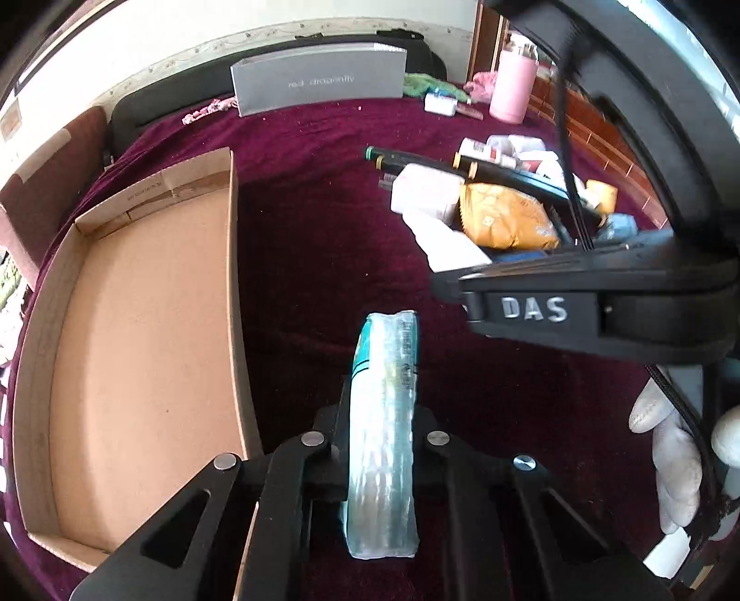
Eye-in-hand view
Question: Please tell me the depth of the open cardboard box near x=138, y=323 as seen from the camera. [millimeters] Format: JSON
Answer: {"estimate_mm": 139}

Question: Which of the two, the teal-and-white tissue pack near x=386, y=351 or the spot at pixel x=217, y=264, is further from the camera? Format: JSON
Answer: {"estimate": "spot at pixel x=217, y=264"}

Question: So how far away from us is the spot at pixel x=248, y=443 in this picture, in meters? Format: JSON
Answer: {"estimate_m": 0.085}

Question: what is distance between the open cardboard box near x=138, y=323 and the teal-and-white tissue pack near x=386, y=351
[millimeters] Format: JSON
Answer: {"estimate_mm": 164}

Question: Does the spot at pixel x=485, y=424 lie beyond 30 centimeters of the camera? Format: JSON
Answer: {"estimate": false}

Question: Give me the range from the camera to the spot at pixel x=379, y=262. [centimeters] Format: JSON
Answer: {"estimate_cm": 17.6}

